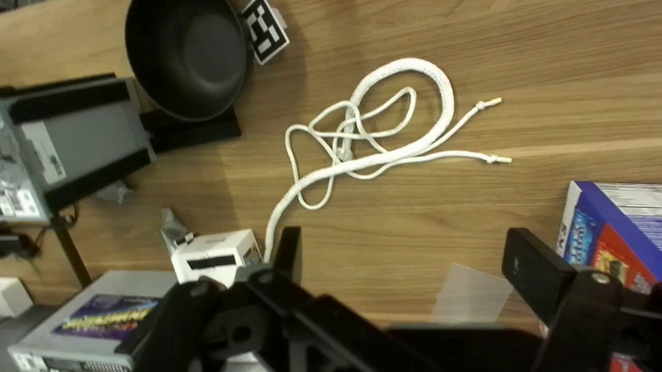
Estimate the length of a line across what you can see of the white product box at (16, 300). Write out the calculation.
Actual size ≈ 8.4 cm
Endpoints: (16, 278), (16, 316)
Size in the image = 316 - 278 = 38 px
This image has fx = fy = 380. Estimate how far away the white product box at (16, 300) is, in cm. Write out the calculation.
Distance = focal length × actual size / size in the image = 380 × 8.4 / 38 = 84.0 cm
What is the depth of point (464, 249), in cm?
55.2
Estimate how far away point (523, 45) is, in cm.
43.3
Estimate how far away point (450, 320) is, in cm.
60.7
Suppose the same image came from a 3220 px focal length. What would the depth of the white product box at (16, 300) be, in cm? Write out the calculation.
Distance = focal length × actual size / size in the image = 3220 × 8.4 / 38 = 711.8 cm
